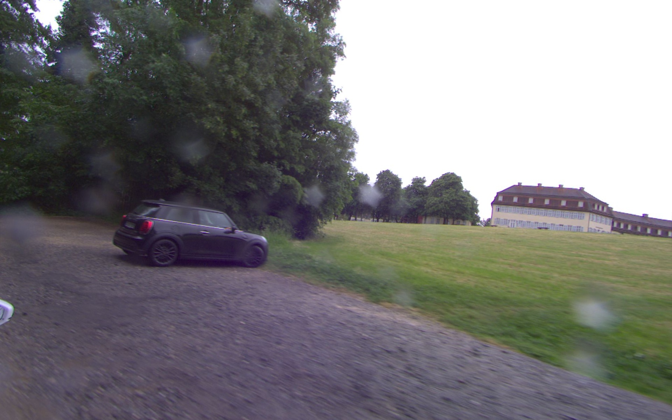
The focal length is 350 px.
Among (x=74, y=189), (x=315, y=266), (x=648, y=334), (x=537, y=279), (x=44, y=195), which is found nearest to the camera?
(x=648, y=334)

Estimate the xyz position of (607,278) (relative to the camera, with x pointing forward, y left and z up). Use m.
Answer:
(13.66, -10.67, -2.24)

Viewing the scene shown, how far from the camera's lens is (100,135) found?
13.4 meters

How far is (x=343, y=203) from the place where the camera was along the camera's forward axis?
2450 centimetres

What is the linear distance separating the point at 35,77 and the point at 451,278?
19101mm

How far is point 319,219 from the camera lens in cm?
2382

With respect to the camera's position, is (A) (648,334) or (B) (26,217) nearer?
(A) (648,334)

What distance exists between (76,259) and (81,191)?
1385 cm

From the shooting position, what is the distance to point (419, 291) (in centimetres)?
832

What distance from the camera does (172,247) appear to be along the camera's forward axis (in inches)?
311

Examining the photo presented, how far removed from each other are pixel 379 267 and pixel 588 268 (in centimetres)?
1126

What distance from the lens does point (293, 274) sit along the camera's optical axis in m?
9.20

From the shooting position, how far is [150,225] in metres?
7.39

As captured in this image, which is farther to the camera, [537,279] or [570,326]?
[537,279]

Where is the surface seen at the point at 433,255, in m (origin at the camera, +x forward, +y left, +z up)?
(16.43, -4.55, -1.66)

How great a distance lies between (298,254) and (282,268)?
4.79ft

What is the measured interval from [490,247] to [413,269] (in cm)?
1417

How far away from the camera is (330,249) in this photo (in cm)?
1492

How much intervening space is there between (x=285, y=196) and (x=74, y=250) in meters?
12.1

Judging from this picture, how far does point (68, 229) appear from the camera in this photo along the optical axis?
1203 centimetres

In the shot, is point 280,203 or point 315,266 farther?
point 280,203

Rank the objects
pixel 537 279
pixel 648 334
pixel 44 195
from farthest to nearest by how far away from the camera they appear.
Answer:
pixel 44 195, pixel 537 279, pixel 648 334

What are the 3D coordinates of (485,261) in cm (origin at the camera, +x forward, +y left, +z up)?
(1610, -691, -191)
